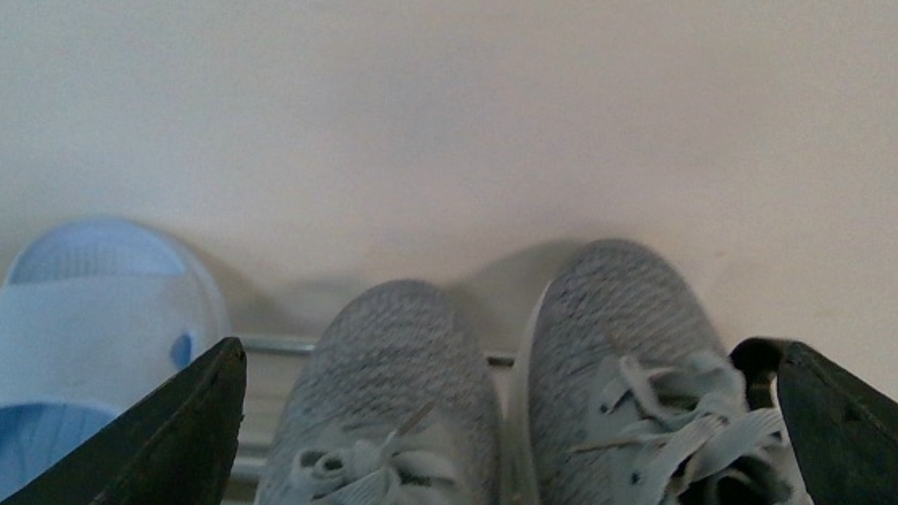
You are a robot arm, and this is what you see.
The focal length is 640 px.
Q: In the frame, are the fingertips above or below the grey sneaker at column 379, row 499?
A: Above.
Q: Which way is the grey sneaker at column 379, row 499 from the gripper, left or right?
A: left
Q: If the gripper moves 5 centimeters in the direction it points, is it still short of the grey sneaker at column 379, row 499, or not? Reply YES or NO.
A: NO.
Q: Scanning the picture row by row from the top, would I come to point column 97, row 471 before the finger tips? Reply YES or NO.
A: NO.
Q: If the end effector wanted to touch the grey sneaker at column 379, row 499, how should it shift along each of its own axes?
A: 2.9 centimeters left; 8.0 centimeters down; 3.3 centimeters forward.
